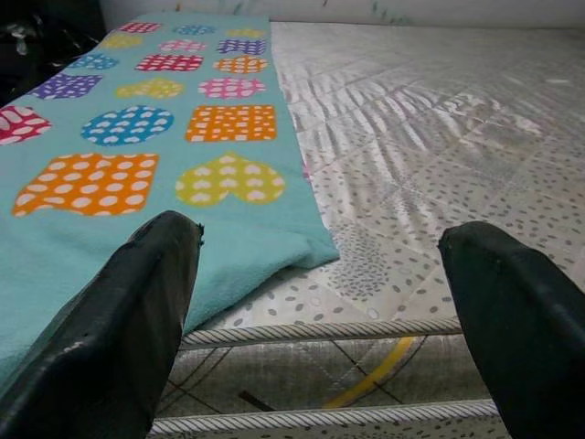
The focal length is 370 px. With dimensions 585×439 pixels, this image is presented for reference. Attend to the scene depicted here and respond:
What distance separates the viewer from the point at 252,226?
1.259 feet

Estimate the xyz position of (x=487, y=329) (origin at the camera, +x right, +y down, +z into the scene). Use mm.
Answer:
(42, 24, 81)

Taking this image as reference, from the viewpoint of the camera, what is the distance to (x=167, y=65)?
33.04 inches

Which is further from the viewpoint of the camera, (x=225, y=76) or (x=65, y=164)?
(x=225, y=76)

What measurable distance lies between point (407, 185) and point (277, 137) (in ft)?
0.678

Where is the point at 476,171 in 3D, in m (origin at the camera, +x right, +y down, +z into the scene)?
(0.251, -0.061, 0.511)

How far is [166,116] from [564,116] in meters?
0.713

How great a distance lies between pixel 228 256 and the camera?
12.86 inches

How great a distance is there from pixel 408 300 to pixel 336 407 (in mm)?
106

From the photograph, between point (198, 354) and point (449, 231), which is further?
point (198, 354)

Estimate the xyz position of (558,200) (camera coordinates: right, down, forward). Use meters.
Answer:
(0.323, -0.019, 0.456)

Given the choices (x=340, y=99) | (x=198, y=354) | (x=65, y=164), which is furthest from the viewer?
(x=340, y=99)

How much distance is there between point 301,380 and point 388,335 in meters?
0.076

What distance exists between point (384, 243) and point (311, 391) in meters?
0.164

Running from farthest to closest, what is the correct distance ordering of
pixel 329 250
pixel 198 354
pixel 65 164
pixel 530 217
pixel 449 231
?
1. pixel 65 164
2. pixel 530 217
3. pixel 329 250
4. pixel 198 354
5. pixel 449 231

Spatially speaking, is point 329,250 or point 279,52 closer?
point 329,250

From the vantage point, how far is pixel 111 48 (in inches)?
36.59

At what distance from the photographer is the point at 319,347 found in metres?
0.288

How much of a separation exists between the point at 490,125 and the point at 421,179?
0.827 ft

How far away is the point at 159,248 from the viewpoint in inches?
2.95

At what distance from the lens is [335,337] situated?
29.1 centimetres

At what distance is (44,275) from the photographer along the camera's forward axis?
12.62 inches

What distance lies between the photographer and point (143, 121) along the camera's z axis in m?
0.599
